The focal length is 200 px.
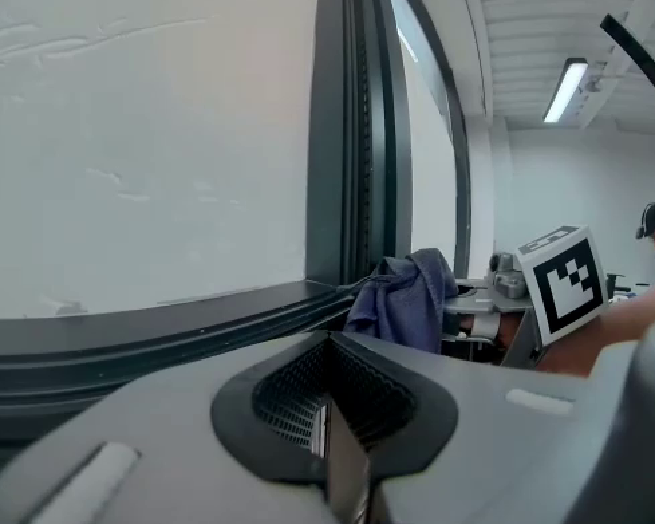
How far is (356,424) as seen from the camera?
0.09 meters

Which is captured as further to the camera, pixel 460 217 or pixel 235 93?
pixel 460 217

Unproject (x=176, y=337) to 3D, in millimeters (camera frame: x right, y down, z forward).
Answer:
(-91, 48, 104)

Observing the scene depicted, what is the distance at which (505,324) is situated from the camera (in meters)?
0.13

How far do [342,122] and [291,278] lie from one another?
0.622 feet

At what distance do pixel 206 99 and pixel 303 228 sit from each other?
0.555 feet

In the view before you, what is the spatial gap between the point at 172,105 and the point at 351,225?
20.0 cm

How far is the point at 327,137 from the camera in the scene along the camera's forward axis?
208 millimetres

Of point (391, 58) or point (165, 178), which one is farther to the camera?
point (391, 58)

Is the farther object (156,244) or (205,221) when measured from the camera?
(205,221)

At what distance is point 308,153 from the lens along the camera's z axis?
22.6 cm

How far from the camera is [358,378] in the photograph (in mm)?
86

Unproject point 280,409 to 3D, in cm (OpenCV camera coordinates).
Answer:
(-1.9, 6.0, 7.3)

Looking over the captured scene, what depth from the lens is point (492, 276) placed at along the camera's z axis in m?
0.17

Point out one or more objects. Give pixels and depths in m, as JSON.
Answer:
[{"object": "cloth", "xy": [407, 295], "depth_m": 0.160}]

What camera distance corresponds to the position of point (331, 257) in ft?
0.74

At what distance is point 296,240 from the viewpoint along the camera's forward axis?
9.26 inches

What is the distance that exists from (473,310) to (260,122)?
263 mm
